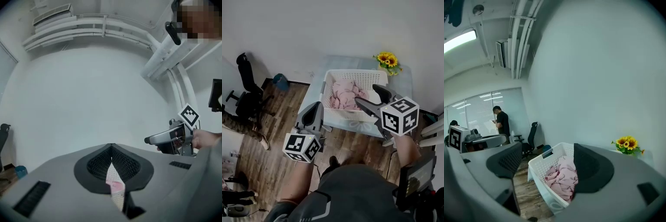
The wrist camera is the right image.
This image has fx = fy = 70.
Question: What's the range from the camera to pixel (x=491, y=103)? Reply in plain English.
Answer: The camera sees pixel (x=491, y=103) at a depth of 1.575 metres.

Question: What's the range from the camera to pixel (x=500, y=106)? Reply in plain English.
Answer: The camera sees pixel (x=500, y=106) at a depth of 1.728 metres.

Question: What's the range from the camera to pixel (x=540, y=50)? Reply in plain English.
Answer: The camera sees pixel (x=540, y=50) at a depth of 1.046 metres.

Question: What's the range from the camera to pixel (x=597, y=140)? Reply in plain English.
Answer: The camera sees pixel (x=597, y=140) at a depth of 0.570 metres.

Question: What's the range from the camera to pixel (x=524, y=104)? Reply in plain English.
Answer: The camera sees pixel (x=524, y=104) at a depth of 2.138 metres.

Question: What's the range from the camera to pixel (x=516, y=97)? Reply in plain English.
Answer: The camera sees pixel (x=516, y=97) at a depth of 2.028 metres.

